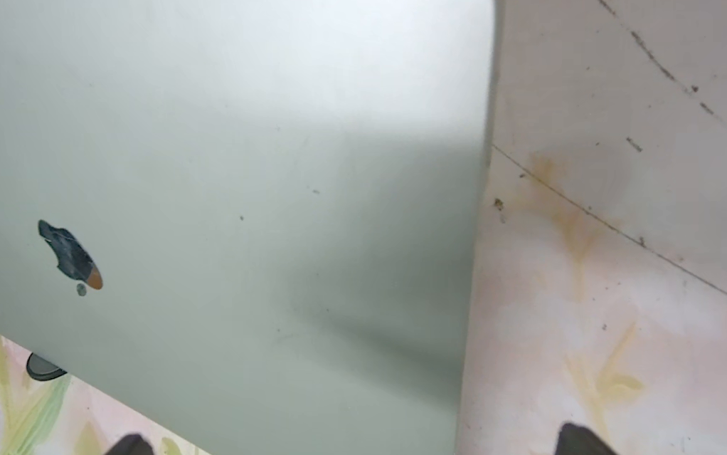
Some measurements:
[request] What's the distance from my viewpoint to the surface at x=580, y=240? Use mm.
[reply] It's about 182 mm away.
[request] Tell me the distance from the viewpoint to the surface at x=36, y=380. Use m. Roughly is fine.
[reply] It's about 0.31 m away.
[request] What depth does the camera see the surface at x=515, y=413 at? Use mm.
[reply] 196 mm from the camera.
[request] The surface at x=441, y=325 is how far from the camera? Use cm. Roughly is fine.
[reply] Approximately 12 cm.
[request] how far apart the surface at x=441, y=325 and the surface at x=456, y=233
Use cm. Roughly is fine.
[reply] About 3 cm apart.
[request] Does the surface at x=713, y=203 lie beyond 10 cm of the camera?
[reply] yes
